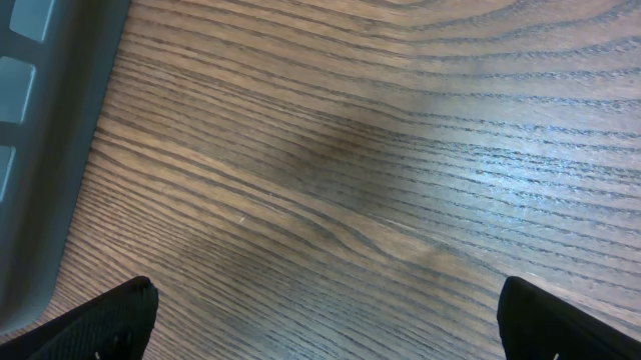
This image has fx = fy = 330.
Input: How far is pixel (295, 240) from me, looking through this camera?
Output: 15.9 cm, roughly.
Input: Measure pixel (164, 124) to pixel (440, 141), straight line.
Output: Close to 14.5 cm.
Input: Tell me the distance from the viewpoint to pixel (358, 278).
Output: Estimated at 15.1 cm.
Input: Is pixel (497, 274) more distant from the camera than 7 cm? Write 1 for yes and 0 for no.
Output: 1
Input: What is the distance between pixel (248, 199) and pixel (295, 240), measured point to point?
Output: Roughly 3.2 cm.
